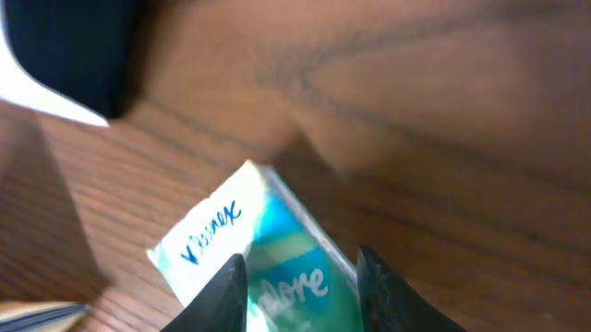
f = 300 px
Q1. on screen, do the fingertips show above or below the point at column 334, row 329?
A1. above

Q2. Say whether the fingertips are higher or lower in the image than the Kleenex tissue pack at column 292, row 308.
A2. higher

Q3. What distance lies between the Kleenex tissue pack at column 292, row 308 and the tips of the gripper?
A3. 0.5 inches

